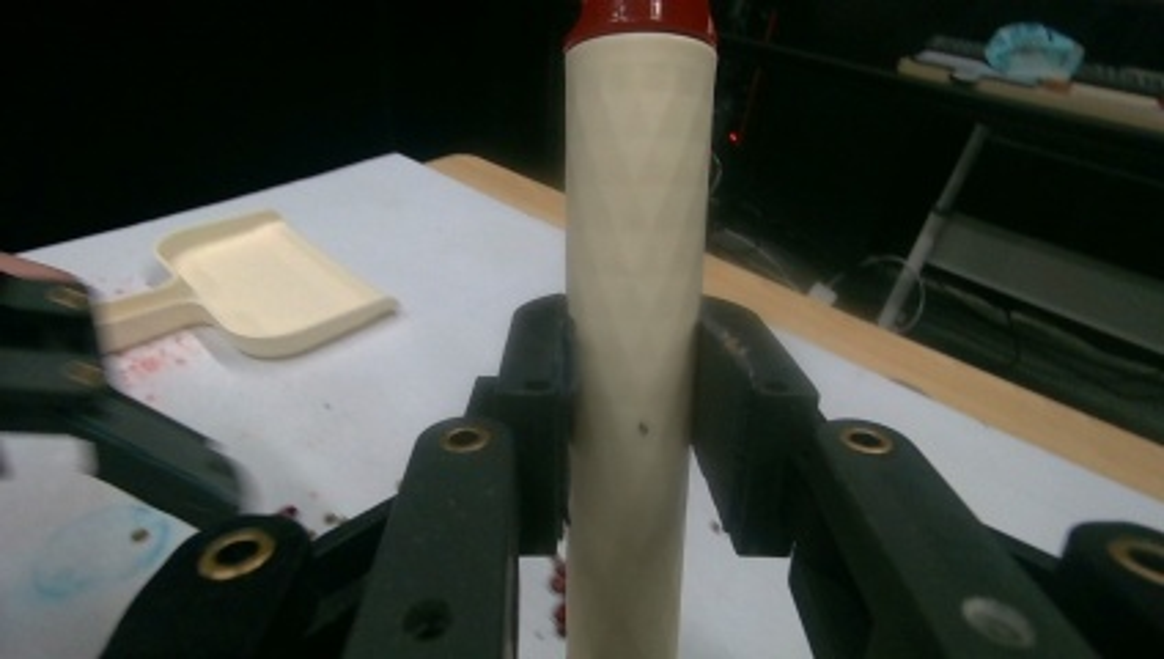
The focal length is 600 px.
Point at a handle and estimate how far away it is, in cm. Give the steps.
Position in the image: (144, 317)
Opposite edges: (142, 295), (156, 337)
Size in pixels = sqrt((156 - 142)**2 + (337 - 295)**2) = 44 px
True size ~ 2.7 cm
Distance = focal length * true size / size in pixels = 600 * 2.7 / 44 = 36.8 cm
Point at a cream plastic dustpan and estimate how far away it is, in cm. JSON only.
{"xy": [256, 284], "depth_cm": 42.7}
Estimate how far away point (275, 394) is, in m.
0.34
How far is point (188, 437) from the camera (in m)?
0.14
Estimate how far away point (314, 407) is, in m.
0.34
